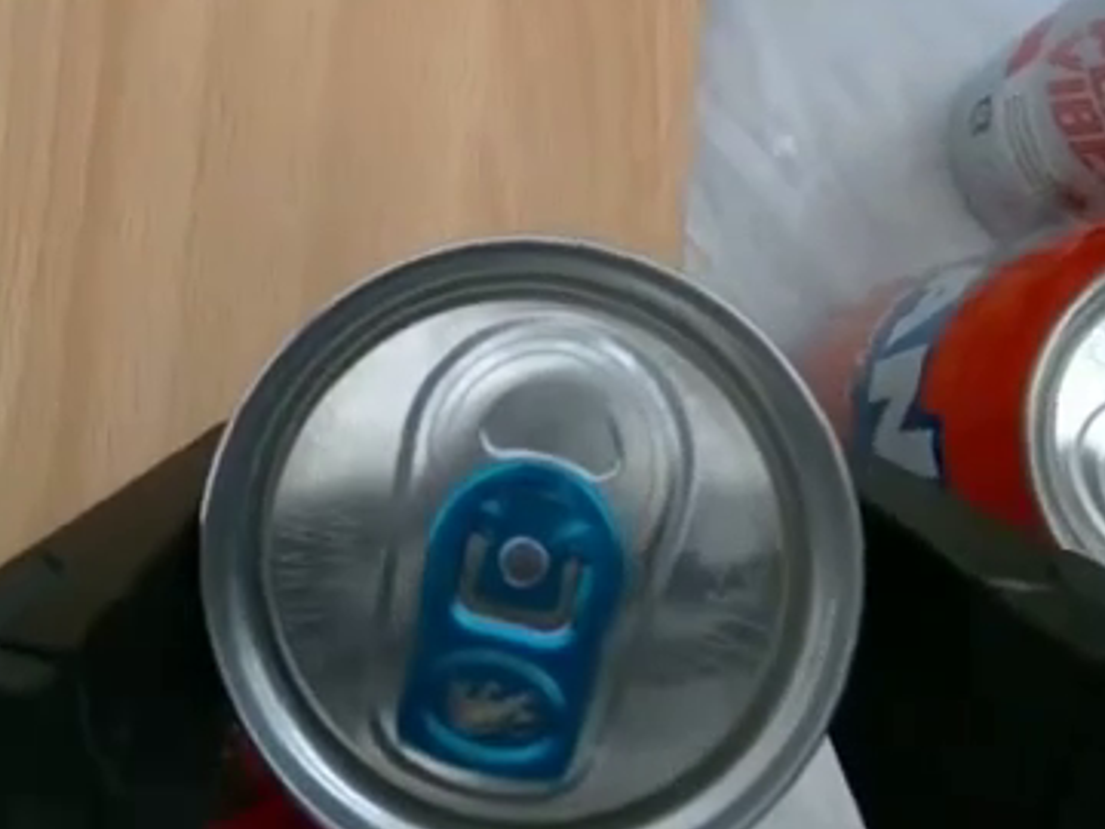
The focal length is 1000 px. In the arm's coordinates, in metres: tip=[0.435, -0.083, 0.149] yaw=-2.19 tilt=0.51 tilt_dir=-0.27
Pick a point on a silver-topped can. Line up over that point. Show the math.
Silver-topped can: at (529, 554)
Going straight down, the gripper lands at: (525, 486)
Offset right in the picture ≈ 0.004 m
Offset up in the picture ≈ -0.003 m
Picture right, in the arm's axes = (cos(yaw), sin(yaw)) = (cos(-2.19), sin(-2.19)) = (-0.580, -0.814)
Picture up, in the arm's axes = (-sin(yaw), cos(yaw)) = (0.814, -0.580)
Move = offset right · picture right + offset up · picture up = 0.004 · (-0.580, -0.814) + (-0.003) · (0.814, -0.580) = (-0.005, -0.002) m
New position = tip + move = (0.435, -0.083) + (-0.005, -0.002) = (0.430, -0.085) m
Distance to move = √((-0.005)² + (-0.002)²) = 0.005 m
Lined up already (within 0.02 m)? 0.005 < 0.02, so yes
